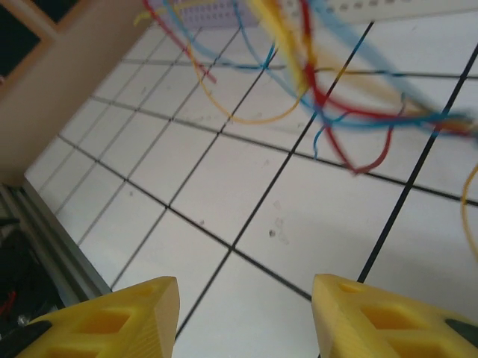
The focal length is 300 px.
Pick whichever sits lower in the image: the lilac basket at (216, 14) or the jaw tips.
the jaw tips
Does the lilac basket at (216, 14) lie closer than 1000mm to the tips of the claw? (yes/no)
yes
